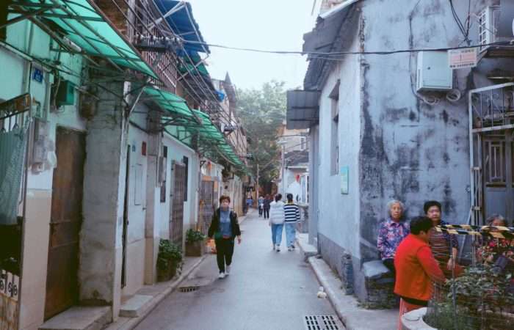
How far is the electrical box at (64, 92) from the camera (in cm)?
547.7
